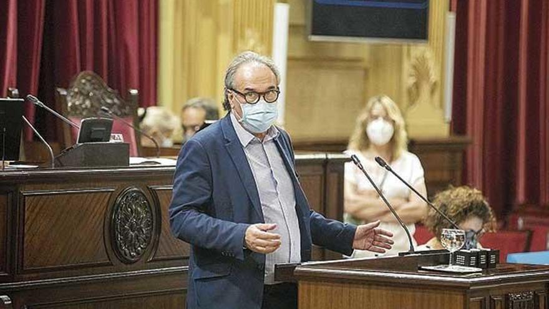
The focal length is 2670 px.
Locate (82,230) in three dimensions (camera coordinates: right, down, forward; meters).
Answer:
(-0.79, 0.31, 10.95)

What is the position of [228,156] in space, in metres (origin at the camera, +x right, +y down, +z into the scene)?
(-0.16, 0.01, 9.05)

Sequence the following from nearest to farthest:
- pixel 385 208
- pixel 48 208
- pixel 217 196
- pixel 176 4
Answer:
pixel 217 196
pixel 48 208
pixel 385 208
pixel 176 4

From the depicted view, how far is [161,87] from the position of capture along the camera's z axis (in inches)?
683

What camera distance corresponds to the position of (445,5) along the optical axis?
20781mm

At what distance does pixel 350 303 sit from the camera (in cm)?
855

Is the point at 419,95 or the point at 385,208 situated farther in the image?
the point at 419,95

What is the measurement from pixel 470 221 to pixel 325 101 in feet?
28.7

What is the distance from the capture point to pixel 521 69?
73.6ft

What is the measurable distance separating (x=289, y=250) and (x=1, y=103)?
185 centimetres

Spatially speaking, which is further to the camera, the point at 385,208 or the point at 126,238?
the point at 385,208

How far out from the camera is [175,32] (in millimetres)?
17500

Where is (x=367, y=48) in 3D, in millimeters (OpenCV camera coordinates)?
(725, -829, 20859)

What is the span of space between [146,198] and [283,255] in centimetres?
247

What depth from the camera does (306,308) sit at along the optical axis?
28.6 feet

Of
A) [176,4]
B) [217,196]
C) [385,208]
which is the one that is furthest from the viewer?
[176,4]

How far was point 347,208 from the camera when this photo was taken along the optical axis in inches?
560

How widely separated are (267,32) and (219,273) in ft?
30.0

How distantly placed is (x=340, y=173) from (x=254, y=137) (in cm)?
405

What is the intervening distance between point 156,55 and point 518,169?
6480 millimetres

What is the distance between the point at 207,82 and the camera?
17719 millimetres

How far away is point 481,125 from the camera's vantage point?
22.2 m

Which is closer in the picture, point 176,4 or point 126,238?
point 126,238
